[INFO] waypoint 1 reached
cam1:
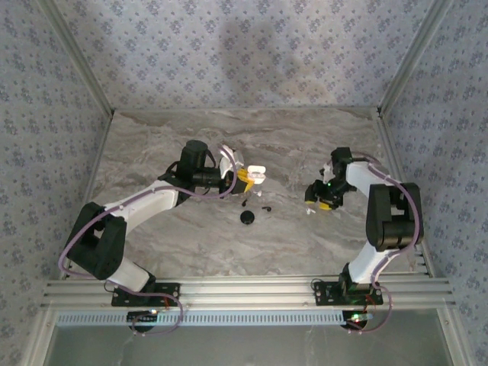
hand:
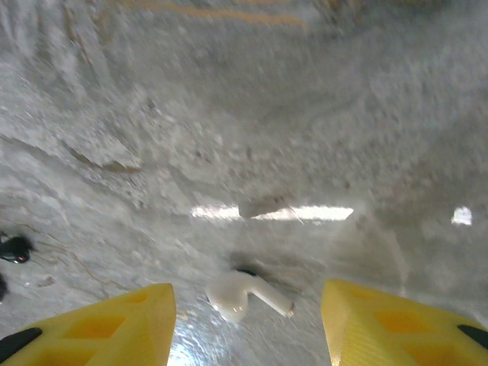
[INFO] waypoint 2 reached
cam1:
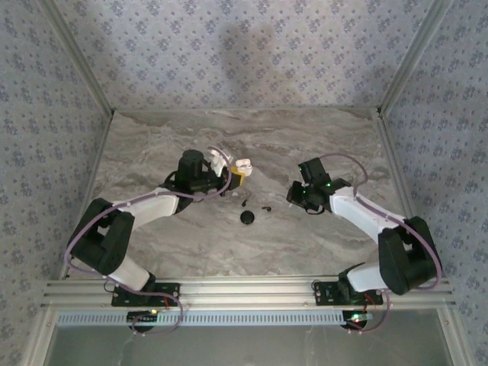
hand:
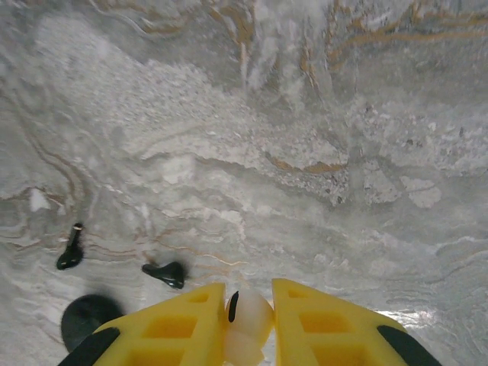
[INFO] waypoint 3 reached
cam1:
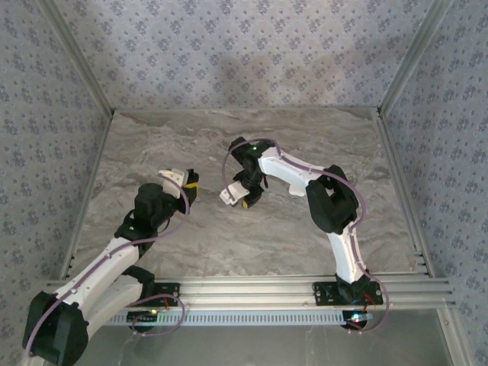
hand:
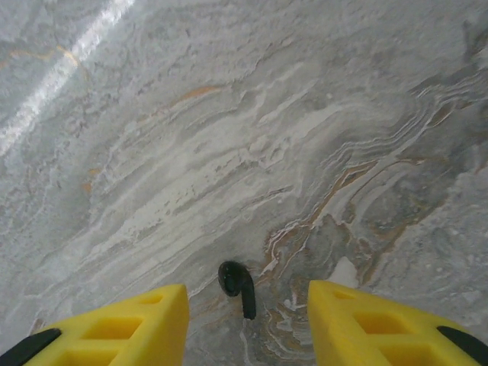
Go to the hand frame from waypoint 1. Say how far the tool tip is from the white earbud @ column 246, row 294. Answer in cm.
2.0
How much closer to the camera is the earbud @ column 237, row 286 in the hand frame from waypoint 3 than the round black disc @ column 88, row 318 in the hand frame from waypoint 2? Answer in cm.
6.2
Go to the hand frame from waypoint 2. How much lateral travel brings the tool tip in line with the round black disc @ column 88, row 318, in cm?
10.3 to the left
